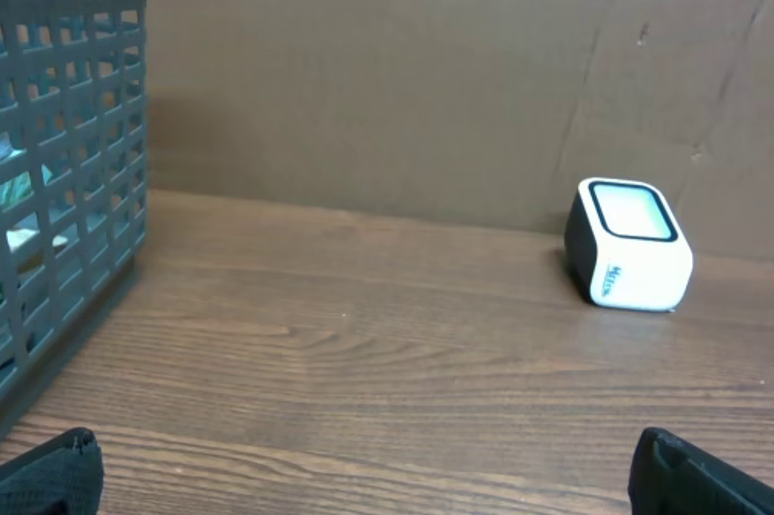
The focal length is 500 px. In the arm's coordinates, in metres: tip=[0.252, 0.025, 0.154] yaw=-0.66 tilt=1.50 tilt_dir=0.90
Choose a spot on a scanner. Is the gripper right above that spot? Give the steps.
Scanner: pixel (629, 245)
Going straight down, the gripper lands: below the image
Gap right in the image ~ 0.257 m
Gap up in the image ~ 0.340 m
Image right, in the arm's axes = (cos(yaw), sin(yaw)) = (cos(-0.66), sin(-0.66)) = (0.790, -0.613)
Image up, in the arm's axes = (-sin(yaw), cos(yaw)) = (0.613, 0.790)
Move = gap right * image right + gap up * image up = 0.257 * (0.790, -0.613) + 0.340 * (0.613, 0.790) = (0.411, 0.111) m
New position = tip + move = (0.252, 0.025) + (0.411, 0.111) = (0.663, 0.136) m
Distance to move = sqrt(0.411**2 + 0.111**2) = 0.426 m
Lined up (within 0.02 m)? 0.426 >= 0.02, so no
